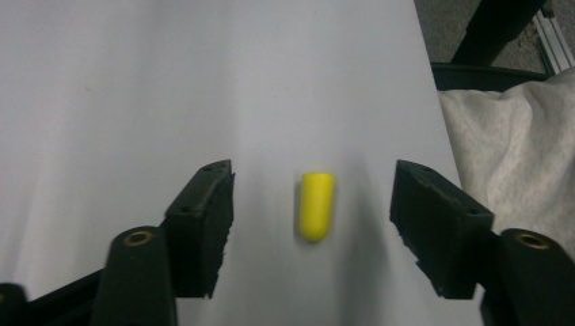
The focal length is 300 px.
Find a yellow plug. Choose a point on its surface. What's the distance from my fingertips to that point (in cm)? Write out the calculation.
Where the fingertips would meet: at (312, 182), depth: about 11.4 cm
Yellow plug: at (315, 204), depth: about 10.9 cm
Ahead = object depth - fingertip depth = 10.9 - 11.4 = -0.5 cm
Right of the fingertips: about 0.1 cm
Down from the fingertips: about 0.8 cm
Total distance = sqrt(ahead^2 + right^2 + down^2) = sqrt((-0.5)^2 + 0.1^2 + 0.8^2) = 0.9 cm
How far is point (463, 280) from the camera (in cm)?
7.0
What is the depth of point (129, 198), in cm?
11.7
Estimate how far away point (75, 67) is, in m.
0.13
